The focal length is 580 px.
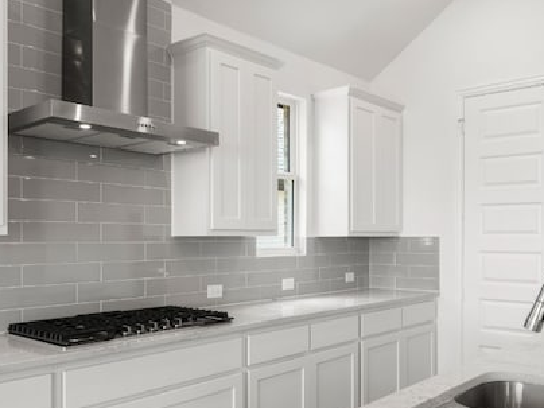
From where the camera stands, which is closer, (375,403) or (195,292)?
(375,403)

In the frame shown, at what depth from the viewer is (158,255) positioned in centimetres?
341

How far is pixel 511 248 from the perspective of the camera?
4.31 meters

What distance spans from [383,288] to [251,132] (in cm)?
223

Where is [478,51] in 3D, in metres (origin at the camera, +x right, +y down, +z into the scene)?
(1.66, -1.22, 4.60)

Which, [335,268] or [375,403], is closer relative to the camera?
[375,403]

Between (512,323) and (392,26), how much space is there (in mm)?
2517

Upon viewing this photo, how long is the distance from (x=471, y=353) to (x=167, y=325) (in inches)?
110

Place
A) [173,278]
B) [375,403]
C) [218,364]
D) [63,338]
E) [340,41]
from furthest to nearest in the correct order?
[340,41], [173,278], [218,364], [63,338], [375,403]

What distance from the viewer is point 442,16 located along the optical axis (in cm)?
481

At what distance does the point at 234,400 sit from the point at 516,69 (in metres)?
3.25

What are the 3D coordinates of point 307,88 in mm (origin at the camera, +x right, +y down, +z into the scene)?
(281, -903, 4534)

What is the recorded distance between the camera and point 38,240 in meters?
2.85

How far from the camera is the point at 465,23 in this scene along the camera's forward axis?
4689 millimetres

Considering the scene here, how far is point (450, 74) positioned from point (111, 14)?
2.92 metres

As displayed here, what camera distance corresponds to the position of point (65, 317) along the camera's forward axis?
2.93 m

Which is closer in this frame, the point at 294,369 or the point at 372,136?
the point at 294,369

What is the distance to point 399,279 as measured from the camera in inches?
195

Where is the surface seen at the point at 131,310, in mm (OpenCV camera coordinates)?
(-774, 587, 3198)

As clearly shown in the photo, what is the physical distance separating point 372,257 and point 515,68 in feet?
6.42

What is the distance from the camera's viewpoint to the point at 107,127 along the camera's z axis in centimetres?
265

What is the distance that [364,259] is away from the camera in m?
5.12

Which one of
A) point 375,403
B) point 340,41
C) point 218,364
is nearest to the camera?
point 375,403
